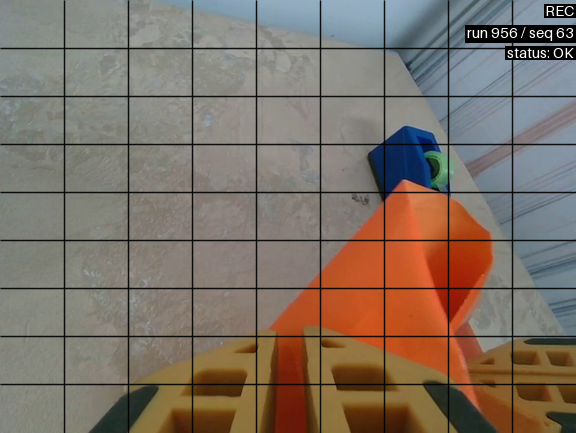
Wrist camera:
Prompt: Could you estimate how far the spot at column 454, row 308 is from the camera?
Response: 133 mm.

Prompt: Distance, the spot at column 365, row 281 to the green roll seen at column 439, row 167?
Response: 355 mm.

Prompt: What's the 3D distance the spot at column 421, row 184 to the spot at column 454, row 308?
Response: 292 mm.

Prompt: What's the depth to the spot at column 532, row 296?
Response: 551 mm.

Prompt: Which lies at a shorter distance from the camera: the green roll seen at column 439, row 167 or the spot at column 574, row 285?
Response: The green roll seen at column 439, row 167.

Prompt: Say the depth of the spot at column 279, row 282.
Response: 306 mm.

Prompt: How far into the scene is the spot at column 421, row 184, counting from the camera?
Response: 401 mm.

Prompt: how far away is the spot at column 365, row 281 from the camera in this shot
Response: 95 mm.

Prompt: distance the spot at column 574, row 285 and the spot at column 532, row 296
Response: 129 mm.

